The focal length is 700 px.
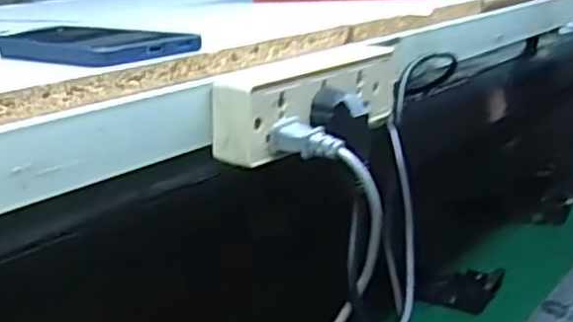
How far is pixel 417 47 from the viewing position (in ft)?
2.004

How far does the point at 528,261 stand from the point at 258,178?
0.576 meters

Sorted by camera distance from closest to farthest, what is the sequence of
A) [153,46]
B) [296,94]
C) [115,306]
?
1. [153,46]
2. [296,94]
3. [115,306]

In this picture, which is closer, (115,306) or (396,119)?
(396,119)

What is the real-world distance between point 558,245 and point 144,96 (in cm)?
107.8

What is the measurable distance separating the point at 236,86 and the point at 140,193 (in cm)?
140.4

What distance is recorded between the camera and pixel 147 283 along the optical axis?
1469 mm

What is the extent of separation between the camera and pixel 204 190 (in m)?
1.512

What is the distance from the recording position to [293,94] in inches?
17.03

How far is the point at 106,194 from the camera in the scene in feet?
5.608

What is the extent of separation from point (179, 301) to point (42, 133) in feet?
3.968

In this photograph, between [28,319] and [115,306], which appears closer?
[28,319]

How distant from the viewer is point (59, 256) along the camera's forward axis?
4.425 feet

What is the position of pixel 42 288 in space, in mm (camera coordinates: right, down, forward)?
(-470, 248, 1316)

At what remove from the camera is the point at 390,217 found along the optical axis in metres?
0.573

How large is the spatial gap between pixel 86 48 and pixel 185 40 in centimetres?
6.3

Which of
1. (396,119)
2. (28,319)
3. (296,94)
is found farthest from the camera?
(28,319)

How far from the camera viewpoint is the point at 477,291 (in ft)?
3.571

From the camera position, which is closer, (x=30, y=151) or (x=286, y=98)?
(x=30, y=151)

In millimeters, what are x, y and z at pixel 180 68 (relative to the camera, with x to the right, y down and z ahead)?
(-62, -54, 403)

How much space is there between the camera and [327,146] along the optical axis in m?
0.410

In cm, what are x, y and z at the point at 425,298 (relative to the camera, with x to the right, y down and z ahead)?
(20.6, 20.8, 110.9)
